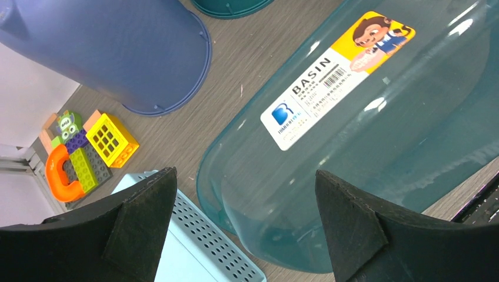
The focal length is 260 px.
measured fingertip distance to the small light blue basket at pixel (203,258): 25.7 cm.
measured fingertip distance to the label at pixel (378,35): 14.4 cm.
